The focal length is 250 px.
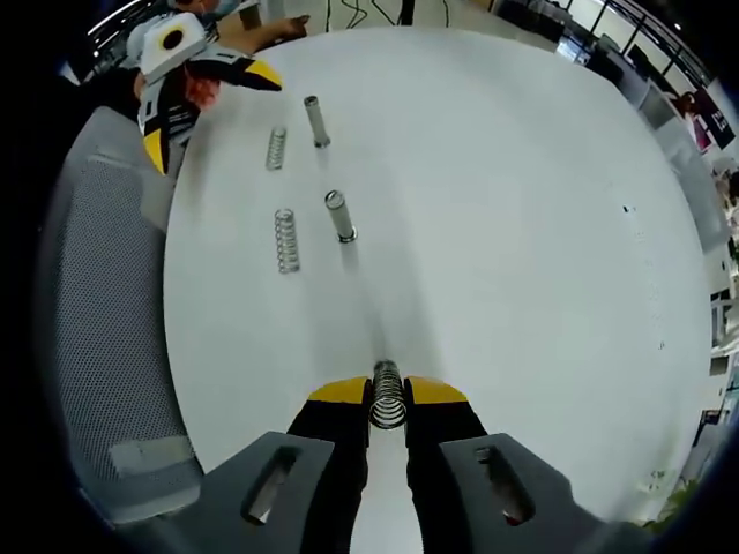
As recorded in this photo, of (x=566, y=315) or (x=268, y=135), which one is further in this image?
(x=268, y=135)

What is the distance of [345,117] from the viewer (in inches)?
8.80

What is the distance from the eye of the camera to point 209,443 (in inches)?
5.58

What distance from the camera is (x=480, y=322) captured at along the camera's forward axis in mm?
169

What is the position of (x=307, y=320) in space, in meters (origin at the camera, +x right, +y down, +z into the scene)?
(-0.052, 0.035, 0.172)

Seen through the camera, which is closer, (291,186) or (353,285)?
(353,285)

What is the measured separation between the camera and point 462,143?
21.2 centimetres

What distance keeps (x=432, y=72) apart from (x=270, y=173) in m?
0.261

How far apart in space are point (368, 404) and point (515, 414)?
0.138 m

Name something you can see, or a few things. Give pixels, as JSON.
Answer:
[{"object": "held spring", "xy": [387, 395]}]

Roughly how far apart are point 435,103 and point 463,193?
13.2 centimetres

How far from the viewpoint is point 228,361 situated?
0.535ft

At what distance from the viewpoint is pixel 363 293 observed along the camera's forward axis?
17.6 cm

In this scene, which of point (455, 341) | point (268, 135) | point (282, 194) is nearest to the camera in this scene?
point (455, 341)

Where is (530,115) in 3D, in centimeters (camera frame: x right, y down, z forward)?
(20.5, -21.2, 23.2)

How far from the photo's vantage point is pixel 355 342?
16.7 cm

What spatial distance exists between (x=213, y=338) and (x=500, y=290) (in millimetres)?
240

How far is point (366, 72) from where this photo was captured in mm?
250
